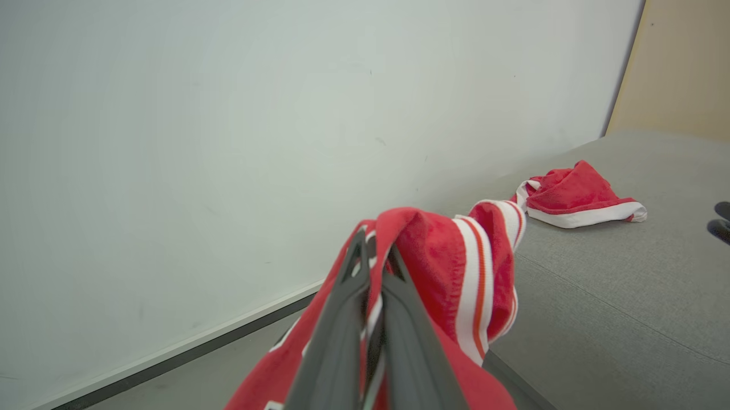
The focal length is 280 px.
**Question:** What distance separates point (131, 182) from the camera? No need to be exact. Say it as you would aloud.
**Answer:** Forty-nine centimetres.

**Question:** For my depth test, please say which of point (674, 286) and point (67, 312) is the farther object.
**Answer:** Point (67, 312).

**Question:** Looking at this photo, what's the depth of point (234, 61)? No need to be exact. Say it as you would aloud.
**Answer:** Forty-nine centimetres.

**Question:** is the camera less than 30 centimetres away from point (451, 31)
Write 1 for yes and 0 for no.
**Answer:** 0

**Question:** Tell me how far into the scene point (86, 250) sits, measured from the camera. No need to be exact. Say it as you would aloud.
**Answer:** Fifty centimetres.

